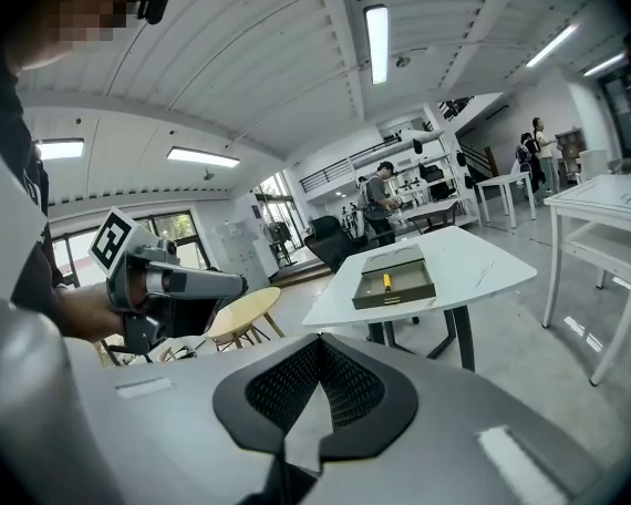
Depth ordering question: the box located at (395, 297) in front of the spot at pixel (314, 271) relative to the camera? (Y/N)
Y

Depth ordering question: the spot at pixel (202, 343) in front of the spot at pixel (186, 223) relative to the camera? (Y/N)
Y

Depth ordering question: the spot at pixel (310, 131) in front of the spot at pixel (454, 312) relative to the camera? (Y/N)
N

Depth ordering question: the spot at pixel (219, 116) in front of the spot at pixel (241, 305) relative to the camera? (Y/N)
N

